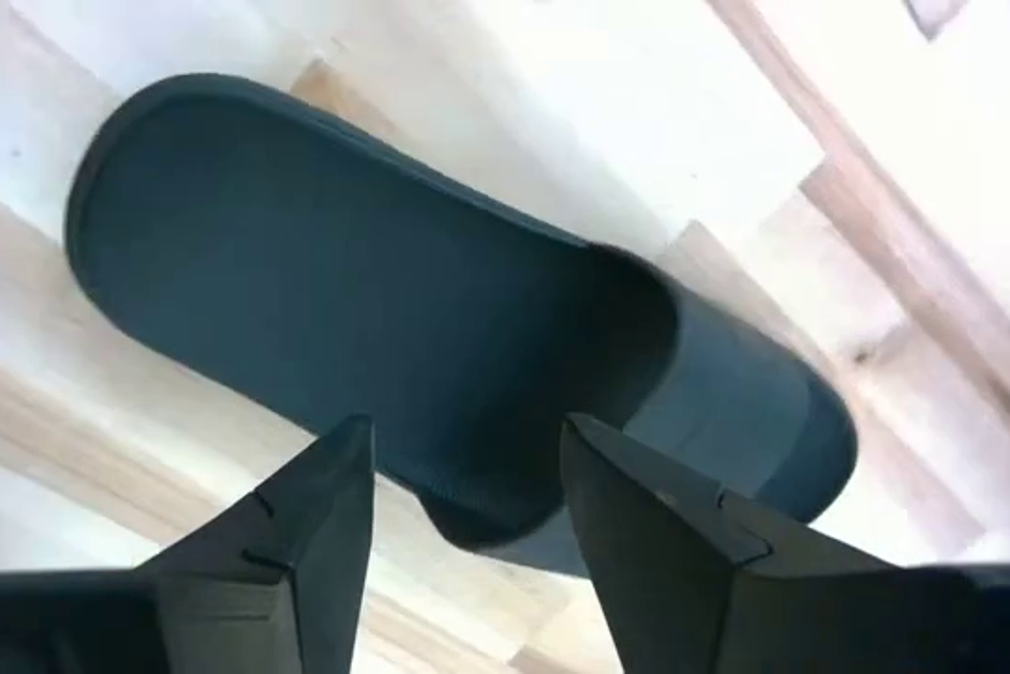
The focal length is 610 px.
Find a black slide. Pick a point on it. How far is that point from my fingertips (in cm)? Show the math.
Where the fingertips would meet: at (483, 438), depth ≈ 10.9 cm
Black slide: at (313, 270), depth ≈ 17.7 cm
Ahead = object depth - fingertip depth = 17.7 - 10.9 = 6.8 cm
Right of the fingertips ≈ -4.3 cm
Down from the fingertips ≈ -3.7 cm
Distance = √(ahead² + right² + down²) = √(6.8² + (-4.3)² + (-3.7)²) = 8.9 cm
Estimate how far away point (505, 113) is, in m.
0.181
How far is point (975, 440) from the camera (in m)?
0.246
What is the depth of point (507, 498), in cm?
19.8
